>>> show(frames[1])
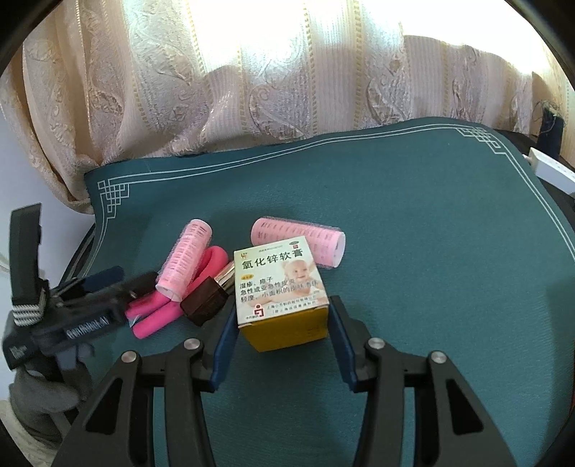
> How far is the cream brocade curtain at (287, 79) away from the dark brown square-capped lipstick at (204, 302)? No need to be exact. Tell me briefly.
Around 0.27 metres.
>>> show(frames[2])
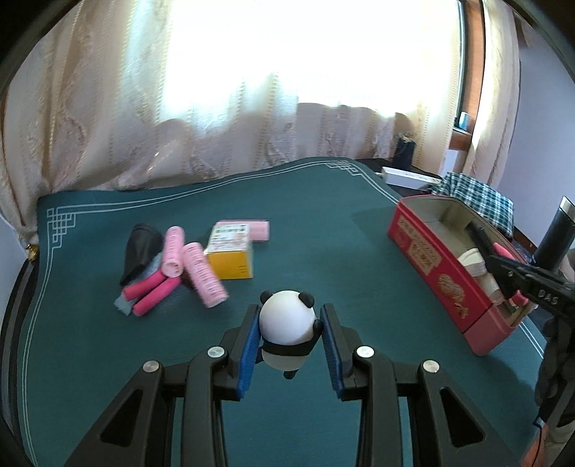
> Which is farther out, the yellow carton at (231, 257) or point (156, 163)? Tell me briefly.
I'd go with point (156, 163).
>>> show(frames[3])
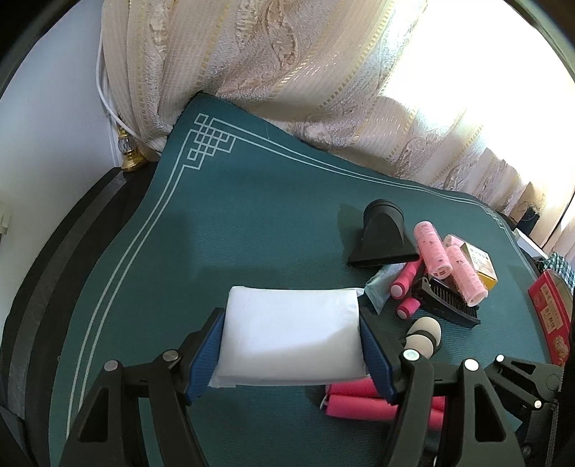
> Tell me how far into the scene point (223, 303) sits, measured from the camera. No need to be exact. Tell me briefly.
Estimated at 0.17 metres.
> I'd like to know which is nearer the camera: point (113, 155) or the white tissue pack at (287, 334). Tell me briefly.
That's the white tissue pack at (287, 334).
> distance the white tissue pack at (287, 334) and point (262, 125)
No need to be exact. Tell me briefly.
Roughly 0.33 metres.
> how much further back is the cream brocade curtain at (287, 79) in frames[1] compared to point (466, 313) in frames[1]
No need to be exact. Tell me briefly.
By about 0.12 metres.
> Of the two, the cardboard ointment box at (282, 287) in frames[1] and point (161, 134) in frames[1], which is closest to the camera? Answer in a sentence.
That would be the cardboard ointment box at (282, 287) in frames[1].
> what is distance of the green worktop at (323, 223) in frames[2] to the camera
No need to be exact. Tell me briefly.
I'd estimate 0.34 metres.
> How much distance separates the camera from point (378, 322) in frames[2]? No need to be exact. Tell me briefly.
Looks like 0.21 metres.
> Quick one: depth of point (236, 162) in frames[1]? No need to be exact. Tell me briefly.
About 0.33 metres from the camera.
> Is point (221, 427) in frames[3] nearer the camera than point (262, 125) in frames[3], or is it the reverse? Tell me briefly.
Point (221, 427) in frames[3] is closer.
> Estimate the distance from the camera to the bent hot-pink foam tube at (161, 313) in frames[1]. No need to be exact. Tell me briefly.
Its depth is about 0.16 metres.
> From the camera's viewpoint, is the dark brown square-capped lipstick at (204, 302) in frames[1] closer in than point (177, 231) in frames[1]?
yes
